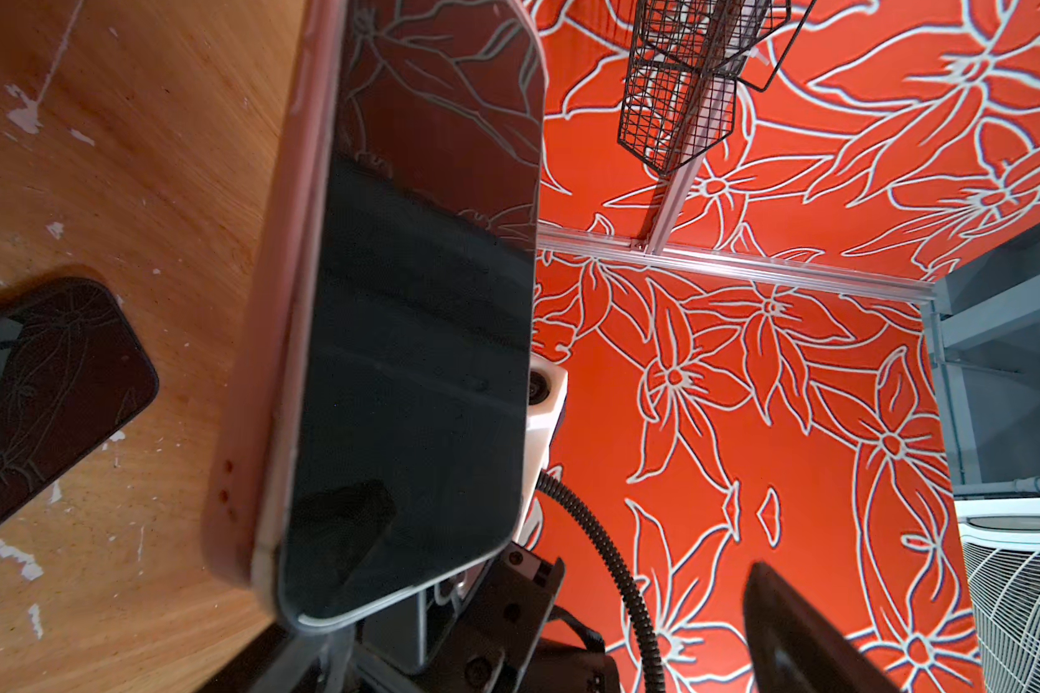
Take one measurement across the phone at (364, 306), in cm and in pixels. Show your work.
Physical span ≈ 6.4 cm
Edge pixels: (249, 302), (530, 314)
Apparent span = √((530 − 249)² + (314 − 302)²) = 281 px
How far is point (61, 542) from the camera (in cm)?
21.4
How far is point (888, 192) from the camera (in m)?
0.64
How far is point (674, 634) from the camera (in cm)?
65.3
